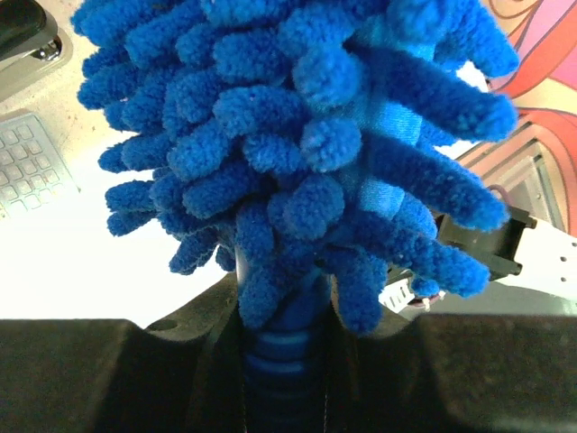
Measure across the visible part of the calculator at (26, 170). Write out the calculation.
True size ≈ 7.2 cm
Opposite edges: (7, 120), (40, 207)
Size in the image = sqrt((40 - 7)^2 + (207 - 120)^2) = 93 px
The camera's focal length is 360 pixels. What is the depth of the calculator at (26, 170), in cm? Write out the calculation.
Depth = focal length * true size / size in the image = 360 * 7.2 / 93 = 27.9 cm
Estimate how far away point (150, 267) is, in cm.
34.1
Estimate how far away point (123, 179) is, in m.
0.329
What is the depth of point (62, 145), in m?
0.307
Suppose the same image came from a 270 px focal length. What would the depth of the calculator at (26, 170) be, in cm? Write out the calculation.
Depth = focal length * true size / size in the image = 270 * 7.2 / 93 = 20.9 cm
